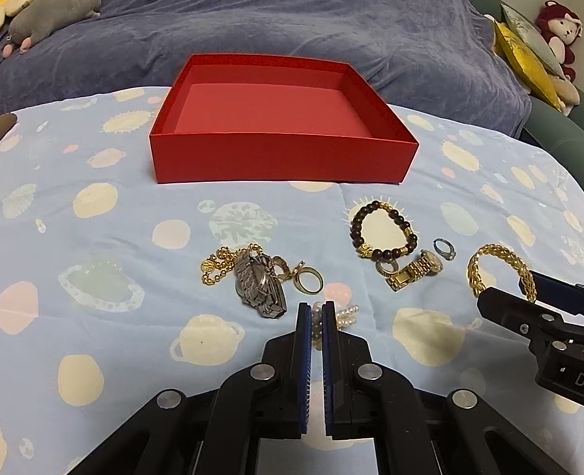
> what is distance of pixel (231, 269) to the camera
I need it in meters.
Looks like 0.204 meters.
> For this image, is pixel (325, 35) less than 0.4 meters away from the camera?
No
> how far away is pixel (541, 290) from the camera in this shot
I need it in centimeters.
It's about 15.5 centimeters away.
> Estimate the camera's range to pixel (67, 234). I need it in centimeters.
It's roughly 19.8 centimeters from the lens.
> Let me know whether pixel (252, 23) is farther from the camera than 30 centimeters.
Yes
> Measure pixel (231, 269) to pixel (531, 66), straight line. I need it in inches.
That's roughly 62.2 inches.
